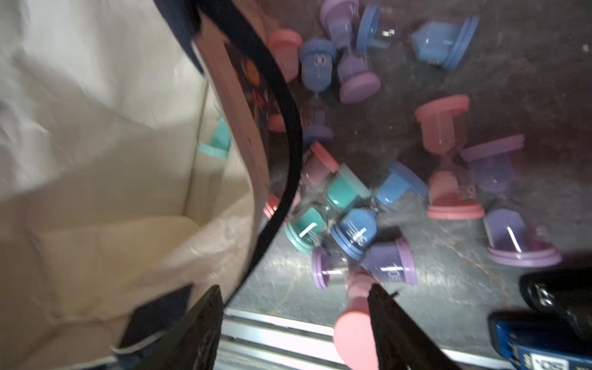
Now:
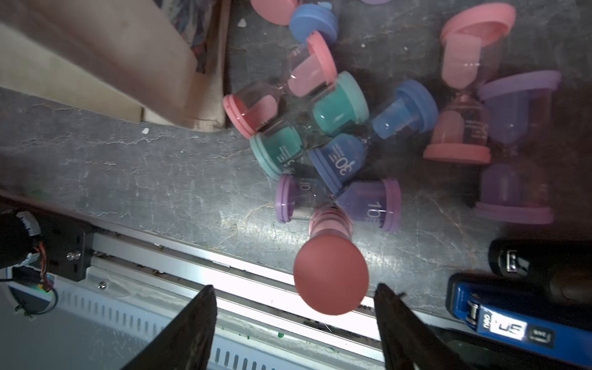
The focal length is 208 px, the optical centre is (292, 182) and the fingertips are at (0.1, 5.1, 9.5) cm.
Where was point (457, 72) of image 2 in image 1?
[436, 145]
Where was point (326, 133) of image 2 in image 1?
[341, 209]
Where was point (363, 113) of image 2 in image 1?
[364, 192]
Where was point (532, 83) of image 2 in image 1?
[501, 148]
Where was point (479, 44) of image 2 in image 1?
[447, 125]
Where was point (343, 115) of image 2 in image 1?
[350, 196]
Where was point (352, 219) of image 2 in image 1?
[378, 278]
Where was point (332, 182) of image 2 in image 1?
[353, 253]
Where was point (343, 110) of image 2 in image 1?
[347, 192]
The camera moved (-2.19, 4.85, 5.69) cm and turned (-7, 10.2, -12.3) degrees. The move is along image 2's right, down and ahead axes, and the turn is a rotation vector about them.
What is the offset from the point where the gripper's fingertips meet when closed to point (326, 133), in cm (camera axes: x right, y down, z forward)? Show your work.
Same point in image 1: (341, 209)
Lens distortion: small, but non-square pixels can throw off triangulation
Depth by eye ≈ 18.9 cm
Right of the camera ≈ 3.1 cm
Down from the camera ≈ -4.1 cm
Offset = (right, down, depth) - fingertips = (3.1, -4.1, 18.9) - (0.1, 5.1, 9.5) = (3.0, -9.2, 9.4) cm
Would closing now pinch that exact spot? no
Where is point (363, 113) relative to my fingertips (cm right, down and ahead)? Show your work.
Same point in image 1: (364, 192)
Lens distortion: small
With the camera's turn undone = (364, 192) rotated by (7, -10.2, 12.3) degrees = (324, 177)
Parallax in y = 177 - 113 = 64 px
Pixels from centre = 177 - 182 = -5 px
Depth = (focal length · move down - pixels from centre · move ahead) / parallax = (208 · 4.85 - (-5) · 5.69) / 64 = (1008.8 - (-28.45)) / 64 = 1037.25 / 64 = 16.2 cm
Right of the camera ≈ 5.5 cm
Down from the camera ≈ -5.0 cm
Offset = (right, down, depth) - fingertips = (5.5, -5.0, 16.2) - (0.1, 5.1, 9.5) = (5.4, -10.1, 6.7) cm
Would closing now pinch that exact spot? no
